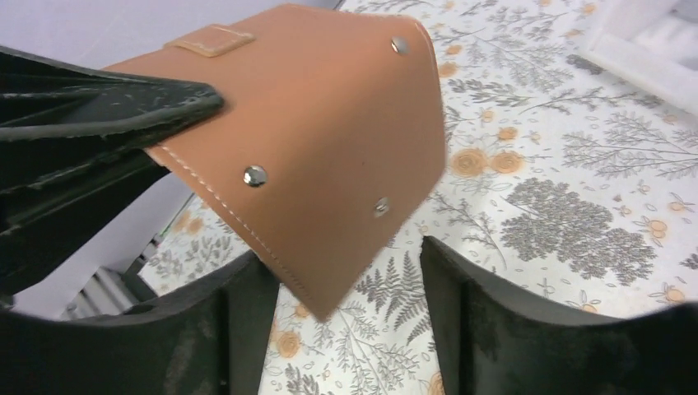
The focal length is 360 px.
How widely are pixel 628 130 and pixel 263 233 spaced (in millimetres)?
400

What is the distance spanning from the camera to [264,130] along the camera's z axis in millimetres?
104

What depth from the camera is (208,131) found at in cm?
10.2

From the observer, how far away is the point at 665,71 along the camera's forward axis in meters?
0.324

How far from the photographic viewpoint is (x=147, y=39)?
534mm

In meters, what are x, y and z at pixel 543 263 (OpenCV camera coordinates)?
(0.175, 0.057, 0.324)

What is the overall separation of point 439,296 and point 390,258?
27.1 cm

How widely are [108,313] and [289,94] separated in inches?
22.64

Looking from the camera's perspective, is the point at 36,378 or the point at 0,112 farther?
the point at 0,112

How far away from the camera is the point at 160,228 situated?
61.0 cm

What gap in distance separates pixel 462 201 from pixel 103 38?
1.740 ft

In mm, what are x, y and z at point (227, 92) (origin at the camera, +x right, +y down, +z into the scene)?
(-40, -35, 115)

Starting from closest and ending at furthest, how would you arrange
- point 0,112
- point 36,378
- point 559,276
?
1. point 36,378
2. point 0,112
3. point 559,276

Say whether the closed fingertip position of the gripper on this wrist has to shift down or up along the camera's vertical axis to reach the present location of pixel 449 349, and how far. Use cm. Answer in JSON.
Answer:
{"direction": "down", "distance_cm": 2.6}

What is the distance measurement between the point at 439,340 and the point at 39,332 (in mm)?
107

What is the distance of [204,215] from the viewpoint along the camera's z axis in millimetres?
546

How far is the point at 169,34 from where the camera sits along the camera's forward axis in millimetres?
555

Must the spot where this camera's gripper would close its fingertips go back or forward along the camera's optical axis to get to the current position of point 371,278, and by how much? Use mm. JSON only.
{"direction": "forward", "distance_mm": 235}

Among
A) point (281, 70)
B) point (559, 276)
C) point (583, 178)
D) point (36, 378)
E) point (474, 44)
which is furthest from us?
point (474, 44)

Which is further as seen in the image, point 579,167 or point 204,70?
point 579,167

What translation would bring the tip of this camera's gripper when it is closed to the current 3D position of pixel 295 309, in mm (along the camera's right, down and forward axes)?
(-63, 104, 254)

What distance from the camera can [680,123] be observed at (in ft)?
1.099

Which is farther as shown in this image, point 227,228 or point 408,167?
point 227,228

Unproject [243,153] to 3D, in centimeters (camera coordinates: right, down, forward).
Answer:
(-3.0, -1.3, 9.9)

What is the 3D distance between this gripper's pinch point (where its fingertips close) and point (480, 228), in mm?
252

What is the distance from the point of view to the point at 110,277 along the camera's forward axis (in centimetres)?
56.7

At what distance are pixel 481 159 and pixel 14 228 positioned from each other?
392 mm
